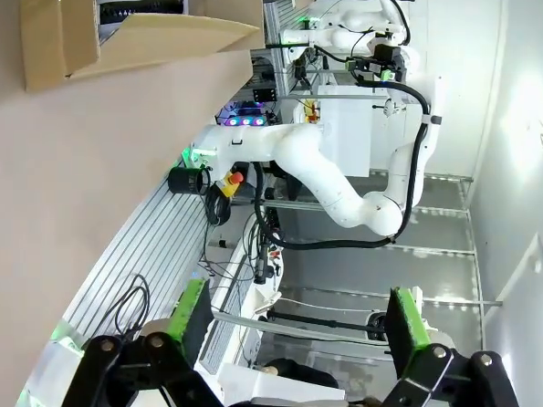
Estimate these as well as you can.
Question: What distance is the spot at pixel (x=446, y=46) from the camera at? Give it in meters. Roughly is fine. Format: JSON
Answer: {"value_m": 3.1}

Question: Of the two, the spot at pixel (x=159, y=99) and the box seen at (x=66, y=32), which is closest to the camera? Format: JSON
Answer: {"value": "box seen at (x=66, y=32)"}

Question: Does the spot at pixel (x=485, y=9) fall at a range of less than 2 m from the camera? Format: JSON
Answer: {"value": false}

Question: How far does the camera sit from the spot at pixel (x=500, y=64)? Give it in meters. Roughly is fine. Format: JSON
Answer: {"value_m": 3.0}

